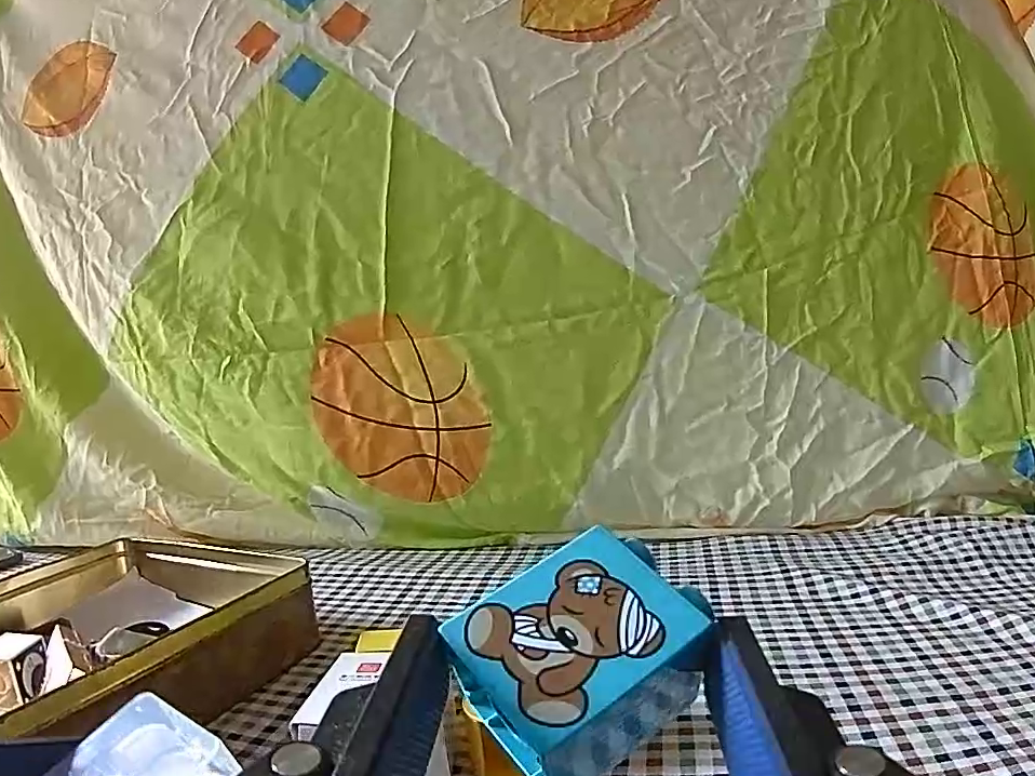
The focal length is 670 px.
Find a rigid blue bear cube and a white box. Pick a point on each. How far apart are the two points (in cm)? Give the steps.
Rigid blue bear cube: pixel (579, 654), depth ≈ 10.6 cm
White box: pixel (351, 669), depth ≈ 28.8 cm
Offset in the image plane ≈ 12.3 cm
Depth offset = 28.8 − 10.6 = 18.2 cm
Straight-line distance = √(offset in the image plane² + depth offset²) = √(12.3² + 18.2²) = 22.0 cm
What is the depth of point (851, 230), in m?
0.51
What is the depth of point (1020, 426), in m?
0.52
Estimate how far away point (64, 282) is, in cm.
50.4
